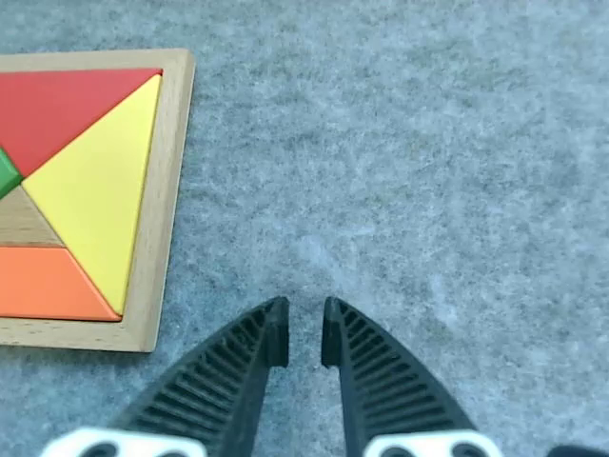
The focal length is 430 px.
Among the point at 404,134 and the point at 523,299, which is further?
the point at 404,134

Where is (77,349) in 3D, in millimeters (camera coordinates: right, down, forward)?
(-85, 43, 154)

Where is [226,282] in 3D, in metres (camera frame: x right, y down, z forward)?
(-0.032, 0.019, 0.156)

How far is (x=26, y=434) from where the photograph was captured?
0.483 ft

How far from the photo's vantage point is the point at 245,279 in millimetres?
155

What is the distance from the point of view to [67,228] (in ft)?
0.517

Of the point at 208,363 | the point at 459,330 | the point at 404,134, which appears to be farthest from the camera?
the point at 404,134

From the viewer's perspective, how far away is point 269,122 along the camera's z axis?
173mm

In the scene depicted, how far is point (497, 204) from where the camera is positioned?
155 millimetres

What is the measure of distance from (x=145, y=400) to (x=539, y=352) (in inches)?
4.74

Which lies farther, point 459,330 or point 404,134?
point 404,134

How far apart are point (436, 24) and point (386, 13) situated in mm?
21

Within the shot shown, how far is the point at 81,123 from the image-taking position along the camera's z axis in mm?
171

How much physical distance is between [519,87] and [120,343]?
174mm

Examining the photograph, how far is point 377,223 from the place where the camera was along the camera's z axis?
0.157 m

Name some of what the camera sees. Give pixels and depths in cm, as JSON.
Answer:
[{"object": "tray", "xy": [166, 205], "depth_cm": 16.0}]

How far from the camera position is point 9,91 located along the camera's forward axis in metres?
0.179

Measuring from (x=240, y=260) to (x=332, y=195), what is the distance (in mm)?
42
